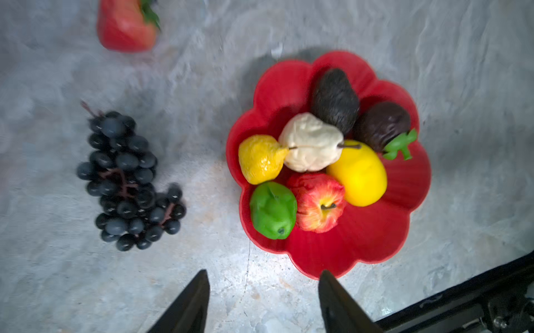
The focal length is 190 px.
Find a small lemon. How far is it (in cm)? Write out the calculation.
Position in the image: (262, 154)
Edge pixels: (239, 164), (288, 149)
Span in the image = √((288 − 239)² + (164 − 149)²) = 51 px
Actual span ≈ 5.5 cm
Distance = focal length × actual span ÷ span in the image = 190 × 5.5 ÷ 51 = 20.5 cm
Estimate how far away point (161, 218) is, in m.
0.22
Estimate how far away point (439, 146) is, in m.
0.29
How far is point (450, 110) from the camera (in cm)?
29.4
